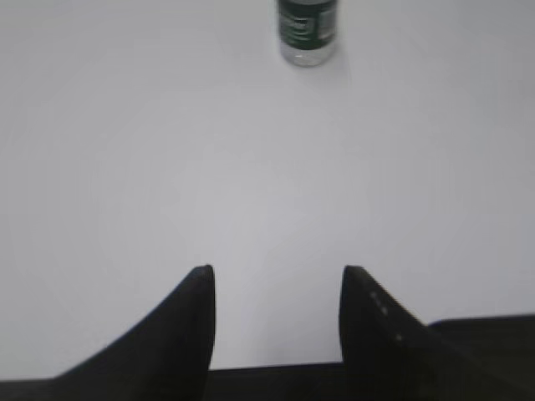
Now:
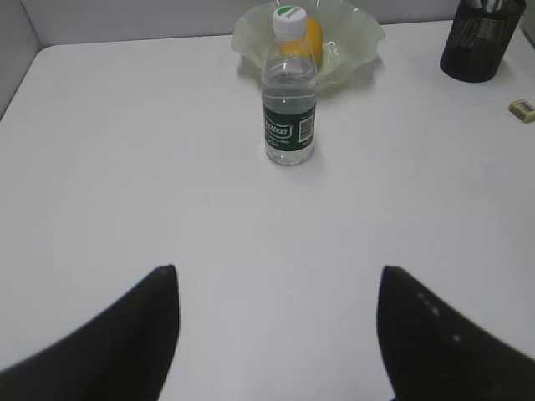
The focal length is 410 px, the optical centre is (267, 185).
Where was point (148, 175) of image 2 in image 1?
[144, 77]
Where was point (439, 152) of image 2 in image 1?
[482, 51]
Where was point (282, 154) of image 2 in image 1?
[299, 54]
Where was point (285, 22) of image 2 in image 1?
out of view
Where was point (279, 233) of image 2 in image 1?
[295, 149]
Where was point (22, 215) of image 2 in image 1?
[7, 124]
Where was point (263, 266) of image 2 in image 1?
[277, 187]
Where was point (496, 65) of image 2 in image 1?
out of view
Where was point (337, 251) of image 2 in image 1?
[358, 170]
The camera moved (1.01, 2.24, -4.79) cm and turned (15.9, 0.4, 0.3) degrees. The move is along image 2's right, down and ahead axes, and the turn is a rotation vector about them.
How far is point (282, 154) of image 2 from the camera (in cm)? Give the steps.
Match in image 1: (299, 54)
Lens distortion: small
With the camera's turn undone = (299, 54) rotated by (-15.9, -0.4, -0.3) degrees = (294, 172)
Disparity in y = 172 - 154 = 18 px
Pixels from centre = 172 - 185 = -13 px
Depth = (focal length * move down - pixels from centre * move ahead) / disparity = (410 * 2.24 - (-13) * (-4.79)) / 18 = (918.4 - 62.27) / 18 = 856.13 / 18 = 47.6 cm
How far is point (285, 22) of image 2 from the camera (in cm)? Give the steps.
Match in image 1: out of view, so can't triangulate
Estimated depth: about 37.1 cm
